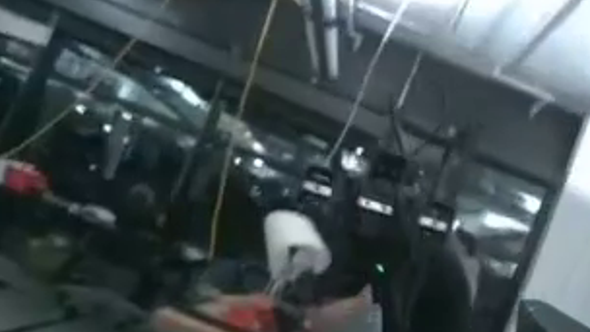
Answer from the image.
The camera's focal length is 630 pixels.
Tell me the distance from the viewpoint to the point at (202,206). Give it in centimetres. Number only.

474.5

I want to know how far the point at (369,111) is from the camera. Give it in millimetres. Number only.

4795

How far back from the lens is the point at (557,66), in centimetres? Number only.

422.6

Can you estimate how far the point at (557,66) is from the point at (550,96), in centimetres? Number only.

43.8

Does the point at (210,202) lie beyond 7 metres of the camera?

No.

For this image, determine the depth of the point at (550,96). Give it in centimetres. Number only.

461.9

